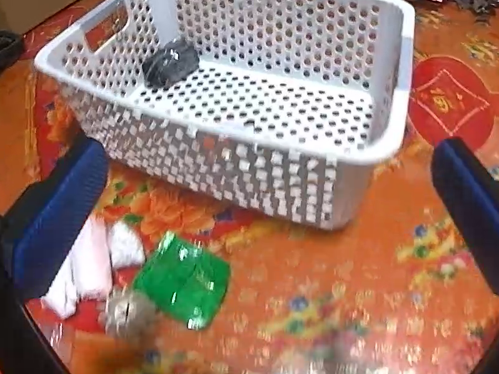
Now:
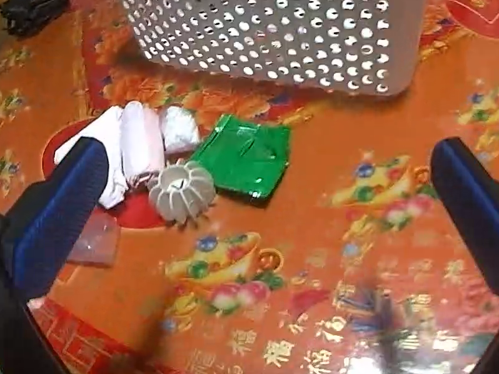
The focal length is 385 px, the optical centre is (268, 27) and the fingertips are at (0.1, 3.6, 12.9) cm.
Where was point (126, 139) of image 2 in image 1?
[75, 255]
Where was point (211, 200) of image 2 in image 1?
[155, 319]
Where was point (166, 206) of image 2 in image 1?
[113, 331]
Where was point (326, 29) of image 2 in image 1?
[271, 181]
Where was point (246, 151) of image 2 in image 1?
[186, 278]
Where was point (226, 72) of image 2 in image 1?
[173, 182]
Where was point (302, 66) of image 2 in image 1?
[247, 198]
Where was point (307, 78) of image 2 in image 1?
[252, 205]
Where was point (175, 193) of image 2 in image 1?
[120, 324]
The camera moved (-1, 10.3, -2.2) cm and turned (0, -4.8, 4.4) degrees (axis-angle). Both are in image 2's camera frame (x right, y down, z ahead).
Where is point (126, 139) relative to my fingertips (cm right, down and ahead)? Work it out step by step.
In image 1: (75, 255)
Lens distortion: too large to triangulate
Estimated depth ≈ 27.4 cm
Right of the camera ≈ -10.9 cm
Down from the camera ≈ 8.6 cm
From the fingertips = (right, down, depth) - fingertips = (-10.9, 8.6, 27.4) - (0.1, 3.6, 12.9) = (-11.0, 5.0, 14.5) cm
Between the fingers? no
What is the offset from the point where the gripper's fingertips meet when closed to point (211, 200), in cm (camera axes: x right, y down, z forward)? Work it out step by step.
In image 1: (155, 319)
Lens distortion: too large to triangulate
Estimated depth ≈ 23.0 cm
Right of the camera ≈ -3.7 cm
Down from the camera ≈ 11.2 cm
From the fingertips = (right, down, depth) - fingertips = (-3.7, 11.2, 23.0) - (0.1, 3.6, 12.9) = (-3.8, 7.6, 10.1) cm
Between the fingers? no
